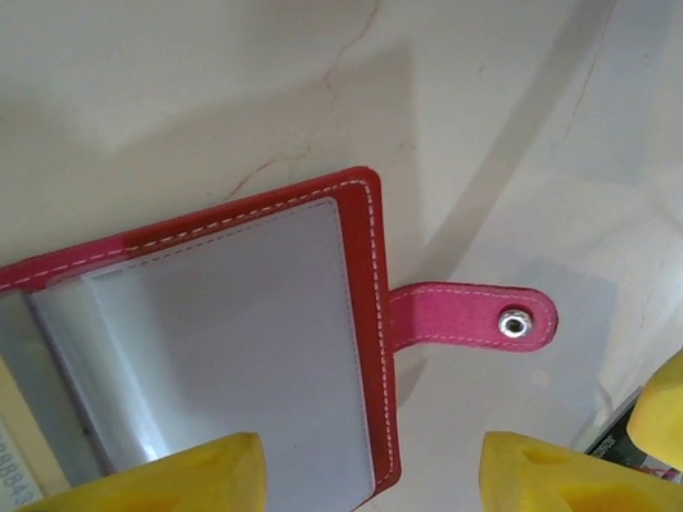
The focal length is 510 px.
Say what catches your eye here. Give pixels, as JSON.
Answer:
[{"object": "clear sleeve", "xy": [234, 335]}]

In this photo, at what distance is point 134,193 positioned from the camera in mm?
95

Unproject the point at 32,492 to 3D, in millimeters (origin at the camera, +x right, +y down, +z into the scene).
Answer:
(-53, 41, 87)

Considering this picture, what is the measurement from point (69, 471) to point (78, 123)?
63mm

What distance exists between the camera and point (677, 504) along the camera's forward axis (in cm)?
6.1

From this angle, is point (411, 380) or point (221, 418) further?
point (411, 380)

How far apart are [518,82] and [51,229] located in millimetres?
136

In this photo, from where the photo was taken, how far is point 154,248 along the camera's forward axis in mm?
96

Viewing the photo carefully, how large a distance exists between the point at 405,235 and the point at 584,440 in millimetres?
243

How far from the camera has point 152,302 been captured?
0.097m

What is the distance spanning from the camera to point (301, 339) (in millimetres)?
121

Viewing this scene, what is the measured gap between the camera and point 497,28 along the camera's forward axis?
0.476 ft

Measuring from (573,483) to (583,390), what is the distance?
0.778 ft

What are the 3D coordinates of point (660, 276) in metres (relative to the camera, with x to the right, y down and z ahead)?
(0.201, 0.013, 0.307)

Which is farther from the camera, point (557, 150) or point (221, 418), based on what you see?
point (557, 150)

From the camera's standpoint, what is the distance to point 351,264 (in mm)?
124

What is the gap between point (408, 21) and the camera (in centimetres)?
12.4
